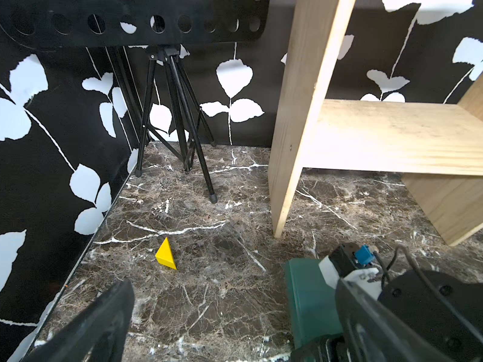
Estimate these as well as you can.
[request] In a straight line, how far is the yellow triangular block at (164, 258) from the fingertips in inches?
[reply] 13.1 inches
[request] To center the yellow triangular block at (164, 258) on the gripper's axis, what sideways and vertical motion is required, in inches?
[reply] 5.3 inches to the left and 8.5 inches down
